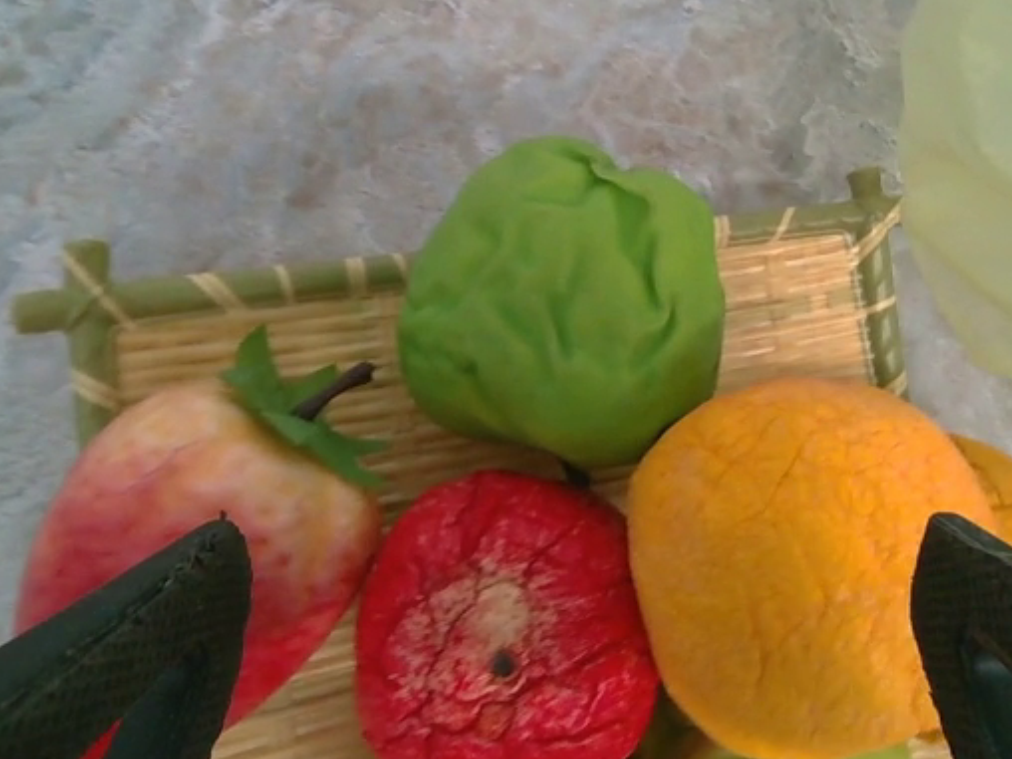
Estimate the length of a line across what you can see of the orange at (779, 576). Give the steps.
Actual size: about 6.0 cm
Opposite edges: (642, 611), (997, 522)
Size in the image = sqrt((997 - 642)^2 + (611 - 522)^2) = 366 px
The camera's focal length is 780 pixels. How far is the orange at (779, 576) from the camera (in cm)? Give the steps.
Depth = focal length * actual size / size in the image = 780 * 6.0 / 366 = 12.8 cm
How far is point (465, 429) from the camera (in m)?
0.16
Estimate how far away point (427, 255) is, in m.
0.16
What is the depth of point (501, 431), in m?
0.15
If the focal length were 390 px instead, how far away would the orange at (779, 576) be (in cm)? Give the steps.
Depth = focal length * actual size / size in the image = 390 * 6.0 / 366 = 6.4 cm
